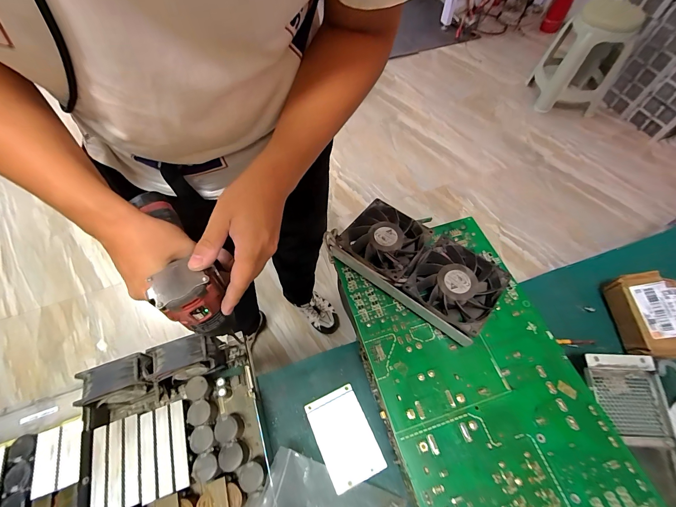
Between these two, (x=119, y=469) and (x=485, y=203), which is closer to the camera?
(x=119, y=469)

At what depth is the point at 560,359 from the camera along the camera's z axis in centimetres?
33.5

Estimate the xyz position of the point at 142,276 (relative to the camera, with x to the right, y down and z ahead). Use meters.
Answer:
(-0.201, 0.024, 0.311)

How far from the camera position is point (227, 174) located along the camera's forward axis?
428 millimetres

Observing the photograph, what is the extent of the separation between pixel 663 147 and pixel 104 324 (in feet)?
9.477

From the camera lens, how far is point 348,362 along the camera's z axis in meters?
0.445

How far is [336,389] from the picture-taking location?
429 mm

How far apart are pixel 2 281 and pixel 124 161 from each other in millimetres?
1513

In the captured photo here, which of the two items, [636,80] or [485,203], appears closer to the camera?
[485,203]

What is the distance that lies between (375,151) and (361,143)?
0.093 metres

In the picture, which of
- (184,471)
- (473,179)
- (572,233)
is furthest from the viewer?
(473,179)

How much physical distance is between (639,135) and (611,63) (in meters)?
0.434

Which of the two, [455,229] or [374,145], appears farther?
[374,145]

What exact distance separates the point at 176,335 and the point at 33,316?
647 millimetres

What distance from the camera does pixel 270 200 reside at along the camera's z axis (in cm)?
32.9

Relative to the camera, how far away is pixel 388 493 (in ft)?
1.206

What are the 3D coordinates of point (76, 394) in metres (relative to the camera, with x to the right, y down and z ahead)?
(-0.385, 0.207, 0.443)

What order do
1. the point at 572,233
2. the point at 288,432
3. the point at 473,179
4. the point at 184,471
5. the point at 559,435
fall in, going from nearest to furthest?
1. the point at 559,435
2. the point at 184,471
3. the point at 288,432
4. the point at 572,233
5. the point at 473,179

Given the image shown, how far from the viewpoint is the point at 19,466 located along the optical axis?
1.203ft

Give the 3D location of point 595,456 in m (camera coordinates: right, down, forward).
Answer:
(0.250, 0.197, 0.292)

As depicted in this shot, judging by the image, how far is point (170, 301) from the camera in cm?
28.5

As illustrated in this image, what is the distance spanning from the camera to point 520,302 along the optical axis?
37.2 cm

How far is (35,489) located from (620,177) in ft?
7.724
